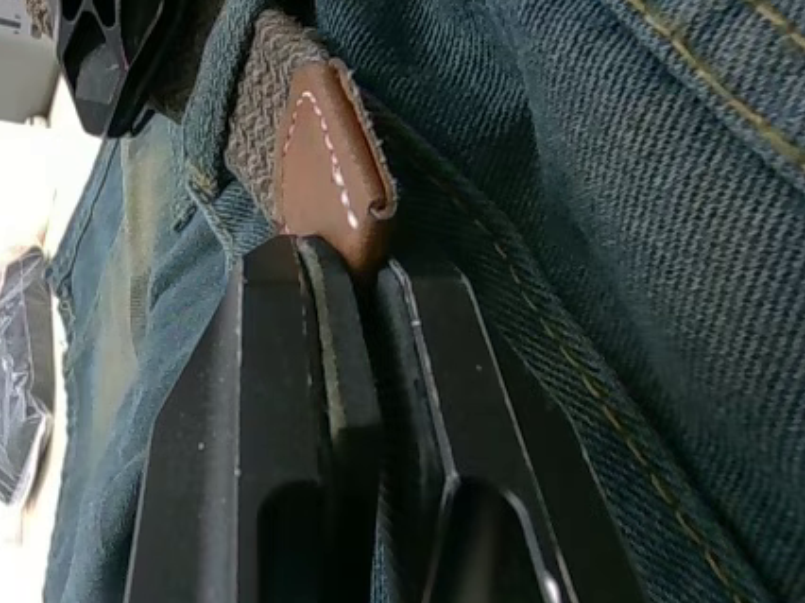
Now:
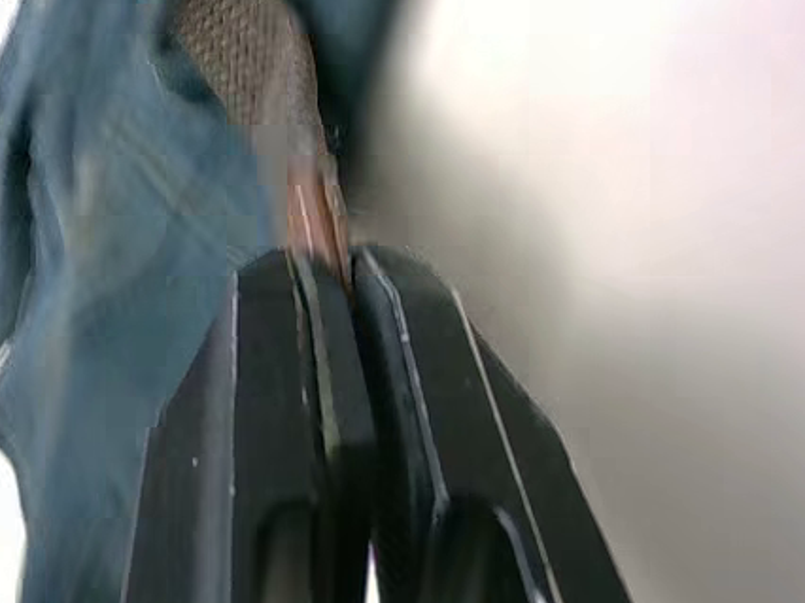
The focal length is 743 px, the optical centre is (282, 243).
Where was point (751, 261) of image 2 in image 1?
out of view
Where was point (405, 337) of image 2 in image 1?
on the gripper
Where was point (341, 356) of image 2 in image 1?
on the gripper
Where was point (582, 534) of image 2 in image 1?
on the gripper
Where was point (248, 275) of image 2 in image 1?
on the gripper
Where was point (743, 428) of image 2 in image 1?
out of view
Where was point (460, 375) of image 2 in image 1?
on the gripper
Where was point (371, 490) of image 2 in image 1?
on the gripper
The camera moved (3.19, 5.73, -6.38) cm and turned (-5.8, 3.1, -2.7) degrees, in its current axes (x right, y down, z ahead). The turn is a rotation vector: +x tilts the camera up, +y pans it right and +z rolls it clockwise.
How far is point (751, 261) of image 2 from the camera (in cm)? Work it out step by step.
In image 1: out of view, so can't triangulate
Depth: about 7.7 cm
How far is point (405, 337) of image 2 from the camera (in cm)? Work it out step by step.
In image 1: it moves with the camera, so can't triangulate
Depth: about 6.8 cm
